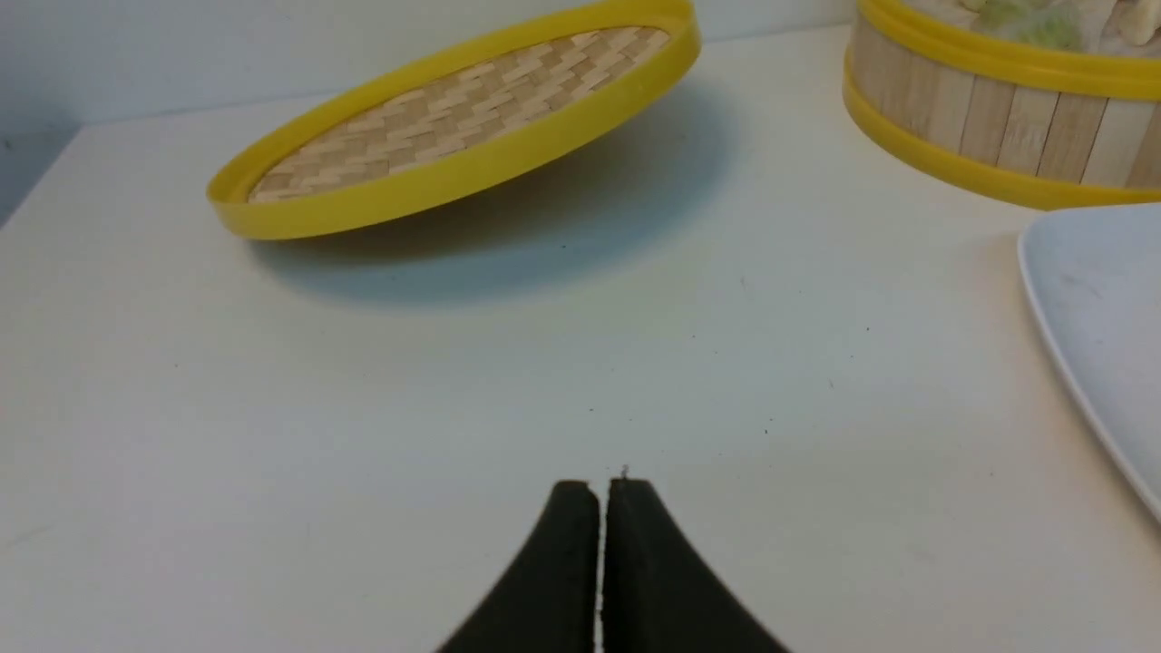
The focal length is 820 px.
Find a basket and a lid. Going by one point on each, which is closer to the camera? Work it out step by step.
Basket: at (989, 117), depth ≈ 37.6 cm
Lid: at (459, 117), depth ≈ 48.6 cm
Depths: 37.6 < 48.6
Answer: basket
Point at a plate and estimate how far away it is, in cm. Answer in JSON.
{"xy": [1101, 327], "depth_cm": 31.6}
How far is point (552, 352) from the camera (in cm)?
34.3
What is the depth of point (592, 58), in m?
0.47
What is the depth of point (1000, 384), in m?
0.31
